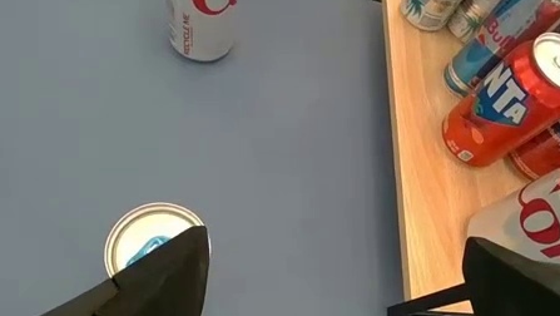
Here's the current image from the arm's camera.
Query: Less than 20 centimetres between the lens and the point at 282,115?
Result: No.
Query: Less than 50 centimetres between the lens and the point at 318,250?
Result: Yes.
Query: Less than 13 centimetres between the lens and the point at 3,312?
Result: No.
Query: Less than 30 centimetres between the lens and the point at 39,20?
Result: No.
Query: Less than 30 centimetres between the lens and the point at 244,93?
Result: No.
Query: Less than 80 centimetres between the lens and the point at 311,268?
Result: Yes.
